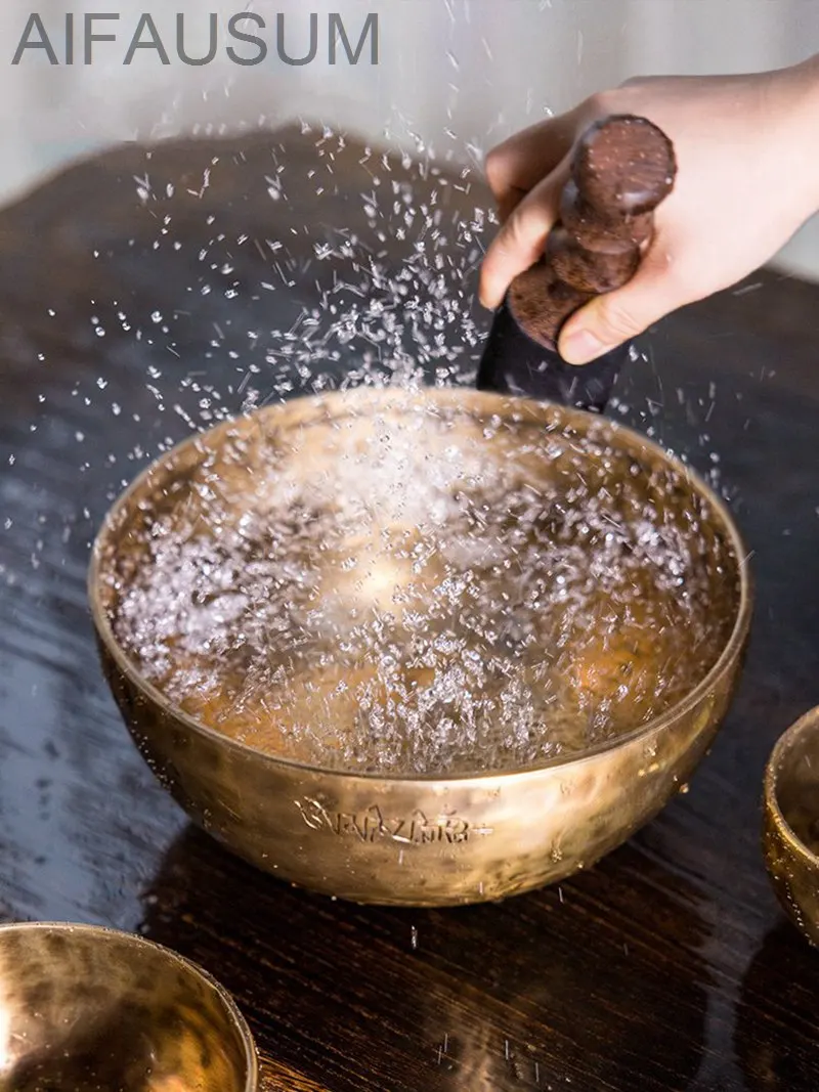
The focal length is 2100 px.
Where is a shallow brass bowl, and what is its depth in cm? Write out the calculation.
Pixel: (423, 810)
Endpoints: (128, 722), (729, 700)
Size in the image = √((729 - 128)² + (722 - 700)²) = 601 px
Real size ≈ 18.4 cm
Depth = focal length · real size / size in the image = 2100 · 18.4 / 601 = 64.3 cm
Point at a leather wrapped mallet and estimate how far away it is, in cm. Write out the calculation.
Pixel: (583, 264)
Endpoints: (525, 395), (645, 118)
Size in the image = √((645 - 525)² + (395 - 118)²) = 302 px
Real size ≈ 9.9 cm
Depth = focal length · real size / size in the image = 2100 · 9.9 / 302 = 68.8 cm
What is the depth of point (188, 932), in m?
0.677
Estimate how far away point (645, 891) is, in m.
0.696
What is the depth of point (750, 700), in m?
0.772
